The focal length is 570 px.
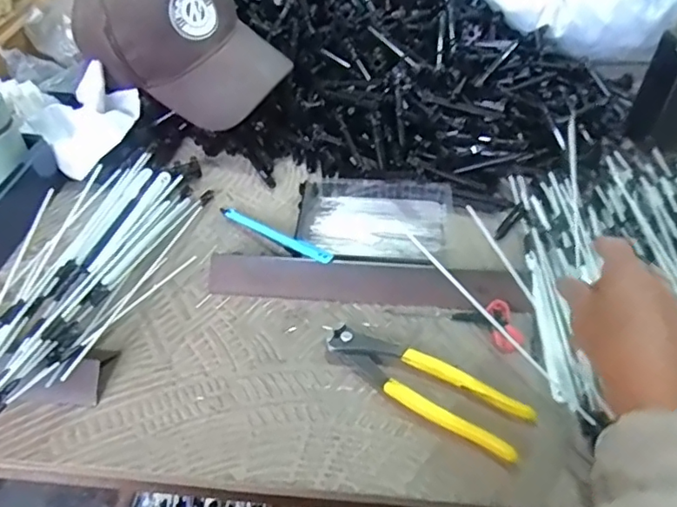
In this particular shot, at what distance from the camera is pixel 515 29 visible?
2.495 feet

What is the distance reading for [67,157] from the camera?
0.61 m

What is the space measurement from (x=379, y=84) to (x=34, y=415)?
0.47 metres

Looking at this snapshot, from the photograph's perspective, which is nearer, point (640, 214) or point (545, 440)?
point (545, 440)

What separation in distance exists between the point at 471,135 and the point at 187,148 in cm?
33.4

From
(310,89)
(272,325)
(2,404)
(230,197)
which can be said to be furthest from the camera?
(310,89)

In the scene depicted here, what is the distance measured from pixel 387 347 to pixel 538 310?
0.451 feet

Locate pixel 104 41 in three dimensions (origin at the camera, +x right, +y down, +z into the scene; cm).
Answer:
(-25.3, -23.0, 61.2)

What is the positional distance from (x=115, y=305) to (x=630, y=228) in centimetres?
45.7

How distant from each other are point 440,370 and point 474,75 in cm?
36.7

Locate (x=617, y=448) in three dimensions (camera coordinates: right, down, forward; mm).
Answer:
(148, 104, 300)

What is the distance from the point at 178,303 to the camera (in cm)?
50.5

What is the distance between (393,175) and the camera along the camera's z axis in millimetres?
587

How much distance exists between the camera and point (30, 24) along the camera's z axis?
2.320 ft

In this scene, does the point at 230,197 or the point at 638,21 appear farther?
the point at 638,21

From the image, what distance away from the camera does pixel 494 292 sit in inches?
19.54

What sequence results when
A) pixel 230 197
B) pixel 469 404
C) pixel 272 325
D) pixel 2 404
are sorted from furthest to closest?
pixel 230 197, pixel 272 325, pixel 469 404, pixel 2 404

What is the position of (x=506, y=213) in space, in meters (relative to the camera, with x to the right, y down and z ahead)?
(0.174, -0.042, 0.587)

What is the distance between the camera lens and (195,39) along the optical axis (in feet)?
2.03

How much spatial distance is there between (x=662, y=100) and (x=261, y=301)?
490 millimetres

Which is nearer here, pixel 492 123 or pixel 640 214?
pixel 640 214

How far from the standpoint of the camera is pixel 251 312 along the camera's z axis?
19.62 inches

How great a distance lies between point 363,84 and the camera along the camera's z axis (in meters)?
0.65
